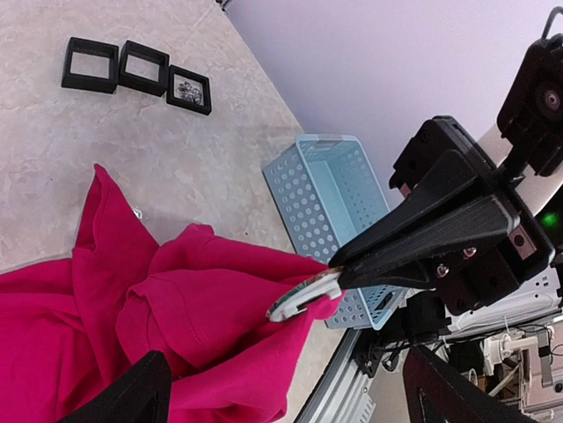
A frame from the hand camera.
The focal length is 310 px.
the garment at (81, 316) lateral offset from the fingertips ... Left 16.2 cm
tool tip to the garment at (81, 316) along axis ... 8.5 cm
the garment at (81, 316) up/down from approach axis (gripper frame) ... Down 7.8 cm
